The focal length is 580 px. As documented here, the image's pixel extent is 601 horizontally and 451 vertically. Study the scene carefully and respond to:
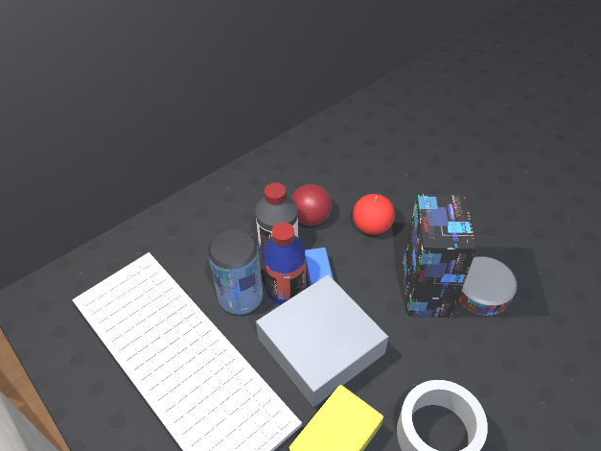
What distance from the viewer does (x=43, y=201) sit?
977 mm

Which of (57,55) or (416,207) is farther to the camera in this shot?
(57,55)

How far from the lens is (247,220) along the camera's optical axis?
37.36 inches

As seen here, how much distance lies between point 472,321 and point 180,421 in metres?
0.421

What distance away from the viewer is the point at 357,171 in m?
1.018

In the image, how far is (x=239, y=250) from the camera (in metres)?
0.755

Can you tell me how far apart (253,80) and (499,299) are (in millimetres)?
628

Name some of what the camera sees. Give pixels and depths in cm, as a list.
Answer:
- can (236, 271): 74.7 cm
- box (437, 254): 71.3 cm
- block (317, 265): 84.9 cm
- bottle (284, 264): 76.9 cm

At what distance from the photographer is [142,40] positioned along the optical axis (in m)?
0.916

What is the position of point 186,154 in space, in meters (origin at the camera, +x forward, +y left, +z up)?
(1.132, 0.224, 0.138)

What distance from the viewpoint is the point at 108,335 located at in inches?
31.35

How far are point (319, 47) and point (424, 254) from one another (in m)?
0.643

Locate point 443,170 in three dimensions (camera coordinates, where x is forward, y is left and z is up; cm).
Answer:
(101.7, -25.2, 9.7)

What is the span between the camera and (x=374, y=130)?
108.6 cm

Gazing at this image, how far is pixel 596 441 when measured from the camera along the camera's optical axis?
71.1 cm

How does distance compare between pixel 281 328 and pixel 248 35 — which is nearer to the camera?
pixel 281 328

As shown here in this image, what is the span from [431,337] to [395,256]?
0.145 metres

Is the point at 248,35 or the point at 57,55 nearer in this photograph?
the point at 57,55
